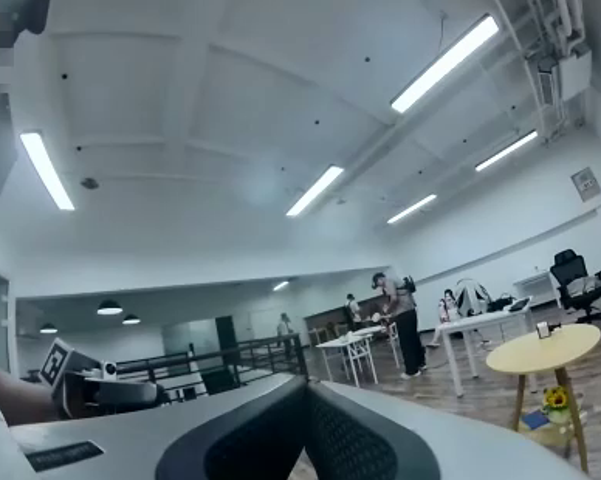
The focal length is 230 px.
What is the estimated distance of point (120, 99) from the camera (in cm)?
222.8

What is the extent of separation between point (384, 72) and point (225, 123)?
2.21 meters

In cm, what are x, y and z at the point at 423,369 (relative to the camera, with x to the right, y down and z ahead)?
(193.5, 199.8, 306.1)

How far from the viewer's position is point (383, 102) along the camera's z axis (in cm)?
302.6

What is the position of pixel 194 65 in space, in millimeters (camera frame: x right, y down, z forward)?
(-1169, -1957, 2158)

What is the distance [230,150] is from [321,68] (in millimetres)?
1784

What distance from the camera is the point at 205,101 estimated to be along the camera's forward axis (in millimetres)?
2636

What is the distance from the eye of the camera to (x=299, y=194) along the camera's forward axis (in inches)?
192.47

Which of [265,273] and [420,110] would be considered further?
[265,273]

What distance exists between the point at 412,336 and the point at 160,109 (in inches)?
187.67

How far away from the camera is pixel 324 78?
102.05 inches

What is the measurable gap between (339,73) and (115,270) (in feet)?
14.95

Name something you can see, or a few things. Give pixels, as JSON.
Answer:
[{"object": "yellow table", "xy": [544, 350]}]

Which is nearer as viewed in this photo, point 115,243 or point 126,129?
point 126,129

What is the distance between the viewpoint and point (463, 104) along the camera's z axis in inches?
117.32

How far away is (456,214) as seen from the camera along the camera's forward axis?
5.29 meters

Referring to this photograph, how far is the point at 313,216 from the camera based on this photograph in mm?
5709

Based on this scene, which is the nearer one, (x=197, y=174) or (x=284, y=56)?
(x=284, y=56)
